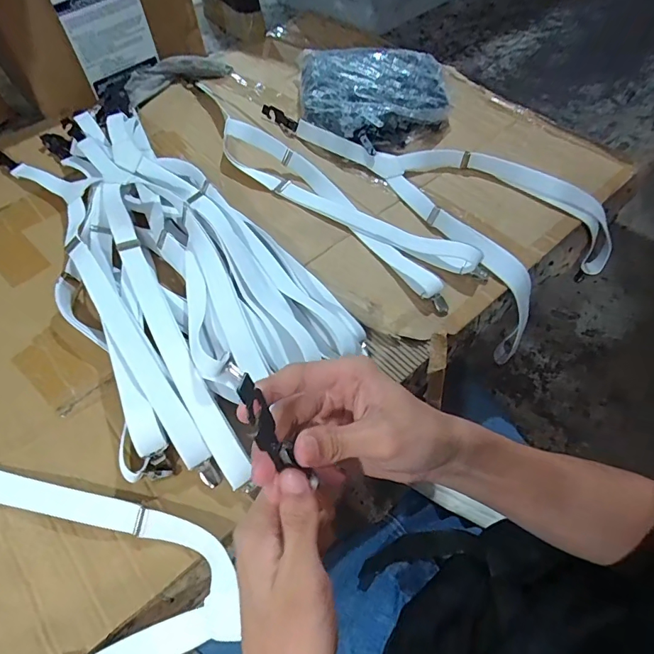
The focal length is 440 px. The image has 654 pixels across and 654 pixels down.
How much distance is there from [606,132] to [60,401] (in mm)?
922

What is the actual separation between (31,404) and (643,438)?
151.1 centimetres

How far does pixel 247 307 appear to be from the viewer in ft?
1.535

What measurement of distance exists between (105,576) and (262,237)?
0.392 metres

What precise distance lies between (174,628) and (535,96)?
996 mm

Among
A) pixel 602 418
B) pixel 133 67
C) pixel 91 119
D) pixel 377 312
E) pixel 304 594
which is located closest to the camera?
pixel 304 594

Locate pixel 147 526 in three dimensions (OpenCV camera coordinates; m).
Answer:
(-0.162, 0.181, 0.398)

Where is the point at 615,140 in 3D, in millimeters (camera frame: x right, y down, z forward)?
(486, -314, 741)

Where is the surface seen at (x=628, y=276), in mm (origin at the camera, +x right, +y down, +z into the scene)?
(1063, -177, 1554)

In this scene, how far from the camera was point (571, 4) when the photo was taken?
1.017 meters

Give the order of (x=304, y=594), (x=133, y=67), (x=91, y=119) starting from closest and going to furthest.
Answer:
(x=304, y=594)
(x=91, y=119)
(x=133, y=67)

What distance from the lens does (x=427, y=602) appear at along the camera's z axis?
0.413m

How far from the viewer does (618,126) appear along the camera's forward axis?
2.517 feet

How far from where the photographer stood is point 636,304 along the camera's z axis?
1.518m

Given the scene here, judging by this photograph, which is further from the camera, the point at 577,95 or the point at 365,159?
the point at 577,95

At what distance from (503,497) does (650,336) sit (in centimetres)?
148.0

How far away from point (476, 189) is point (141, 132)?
1.775ft

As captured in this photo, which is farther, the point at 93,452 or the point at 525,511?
the point at 93,452

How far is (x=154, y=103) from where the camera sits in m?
0.774

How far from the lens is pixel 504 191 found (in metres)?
0.659

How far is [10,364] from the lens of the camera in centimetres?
51.1

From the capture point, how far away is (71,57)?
29.00 inches

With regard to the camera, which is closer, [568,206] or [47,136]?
[568,206]
